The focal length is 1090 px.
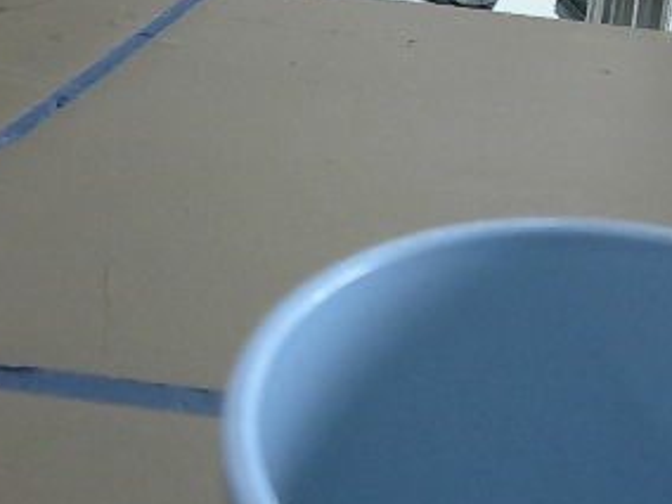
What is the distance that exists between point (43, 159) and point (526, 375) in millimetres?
304

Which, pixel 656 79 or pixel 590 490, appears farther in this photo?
pixel 656 79

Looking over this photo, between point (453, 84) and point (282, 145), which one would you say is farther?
point (453, 84)

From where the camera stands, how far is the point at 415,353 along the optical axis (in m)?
0.13

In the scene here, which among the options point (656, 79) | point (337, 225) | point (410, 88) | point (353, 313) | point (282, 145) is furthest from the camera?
point (656, 79)

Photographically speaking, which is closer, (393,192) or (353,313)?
(353,313)

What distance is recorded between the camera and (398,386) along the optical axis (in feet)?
0.43

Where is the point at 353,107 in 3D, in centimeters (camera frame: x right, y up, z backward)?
(0.8, 6.2, -47.4)

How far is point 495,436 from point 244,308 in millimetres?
188

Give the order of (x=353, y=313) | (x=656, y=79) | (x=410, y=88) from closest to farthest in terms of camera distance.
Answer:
(x=353, y=313) → (x=410, y=88) → (x=656, y=79)

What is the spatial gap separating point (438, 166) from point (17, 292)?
0.17m

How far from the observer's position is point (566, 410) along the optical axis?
0.14 meters

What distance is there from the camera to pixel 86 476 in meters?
0.26

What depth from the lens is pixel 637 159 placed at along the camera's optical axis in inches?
17.31

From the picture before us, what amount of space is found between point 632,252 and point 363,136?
12.51 inches

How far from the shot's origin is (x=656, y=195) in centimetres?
40.9

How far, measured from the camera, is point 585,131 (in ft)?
1.52

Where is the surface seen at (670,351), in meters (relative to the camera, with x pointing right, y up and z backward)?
(0.042, -0.013, -0.133)

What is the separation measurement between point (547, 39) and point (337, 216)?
0.26m

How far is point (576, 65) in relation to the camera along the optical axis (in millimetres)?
550

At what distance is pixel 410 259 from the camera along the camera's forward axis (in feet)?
0.41

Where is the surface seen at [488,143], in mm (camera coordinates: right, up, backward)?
(63, 45, -447)

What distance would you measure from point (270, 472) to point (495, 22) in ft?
1.73
